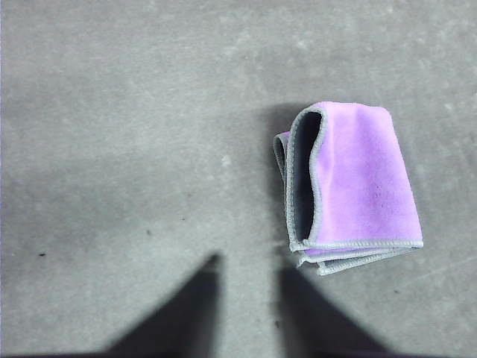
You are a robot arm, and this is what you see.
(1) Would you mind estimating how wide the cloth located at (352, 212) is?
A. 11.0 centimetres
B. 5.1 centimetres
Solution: A
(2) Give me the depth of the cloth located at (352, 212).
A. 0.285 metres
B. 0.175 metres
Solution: A
